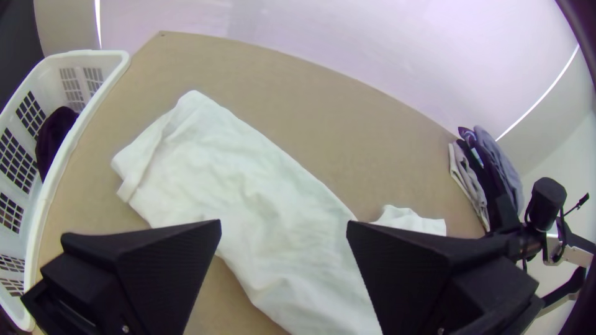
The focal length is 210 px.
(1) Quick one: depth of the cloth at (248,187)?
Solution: 26.8 cm
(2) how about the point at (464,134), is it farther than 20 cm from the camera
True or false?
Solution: true
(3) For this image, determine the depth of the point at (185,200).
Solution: 23.2 cm
